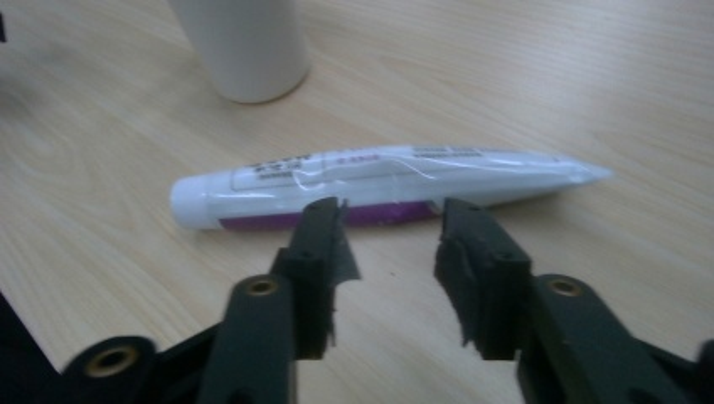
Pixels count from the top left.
Question: Planning a pinch grasp on the white printed toothpaste tube seen at (x=394, y=180): how wide is it?
Answer: 0.037 m.

Question: real length of the white printed toothpaste tube seen at (x=394, y=180)?
Answer: 0.199 m.

